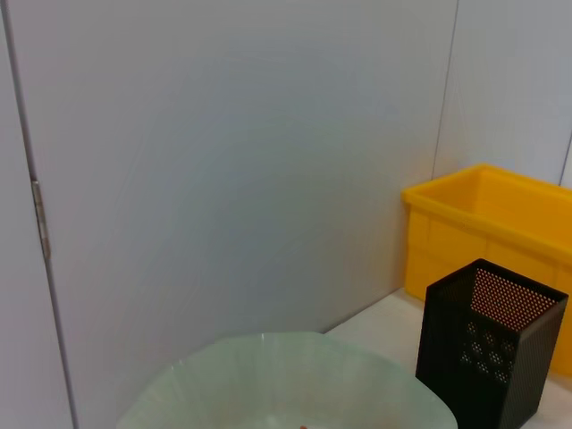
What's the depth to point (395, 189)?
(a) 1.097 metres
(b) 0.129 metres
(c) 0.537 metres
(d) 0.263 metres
c
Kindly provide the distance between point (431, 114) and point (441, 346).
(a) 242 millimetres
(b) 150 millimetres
a
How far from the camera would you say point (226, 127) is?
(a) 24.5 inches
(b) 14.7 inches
b
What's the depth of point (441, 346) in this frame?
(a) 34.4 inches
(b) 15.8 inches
b
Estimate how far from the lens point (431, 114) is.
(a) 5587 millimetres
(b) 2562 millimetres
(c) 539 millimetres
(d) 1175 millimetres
c
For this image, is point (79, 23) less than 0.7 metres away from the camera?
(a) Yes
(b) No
a
